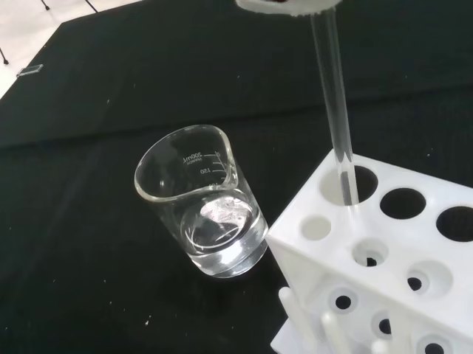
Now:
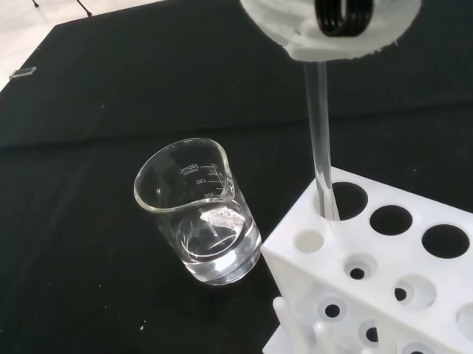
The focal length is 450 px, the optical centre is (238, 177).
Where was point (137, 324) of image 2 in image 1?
[141, 319]
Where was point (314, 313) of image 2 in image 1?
[324, 305]
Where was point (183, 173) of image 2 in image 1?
[186, 163]
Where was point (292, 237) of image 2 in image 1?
[297, 223]
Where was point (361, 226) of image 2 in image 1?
[370, 210]
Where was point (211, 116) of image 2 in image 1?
[217, 107]
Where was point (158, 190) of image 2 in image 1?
[162, 182]
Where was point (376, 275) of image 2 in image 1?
[387, 262]
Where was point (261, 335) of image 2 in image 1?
[269, 328]
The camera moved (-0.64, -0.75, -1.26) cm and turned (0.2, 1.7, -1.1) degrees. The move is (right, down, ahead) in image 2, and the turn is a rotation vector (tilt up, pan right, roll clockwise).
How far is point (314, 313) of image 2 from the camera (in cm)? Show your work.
Match in image 1: (324, 305)
Lens distortion: small
Without the rotation = (324, 305) rotated by (-0.2, -1.7, 1.1) degrees = (308, 308)
Shift in x = 308 - 314 = -6 px, too small to triangulate
Depth ≈ 30.5 cm
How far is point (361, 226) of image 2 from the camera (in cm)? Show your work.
Match in image 1: (370, 210)
Lens distortion: small
Without the rotation = (370, 210) rotated by (-0.2, -1.7, 1.1) degrees = (355, 214)
Shift in y = 214 - 226 = -12 px
Pixels from centre = 214 - 177 = 37 px
Depth = (focal length * move down - pixels from centre * move ahead) / shift = (450 * (-0.75) - 37 * (-1.26)) / (-12) = (-337.5 - (-46.62)) / (-12) = -290.88 / (-12) = 24.2 cm
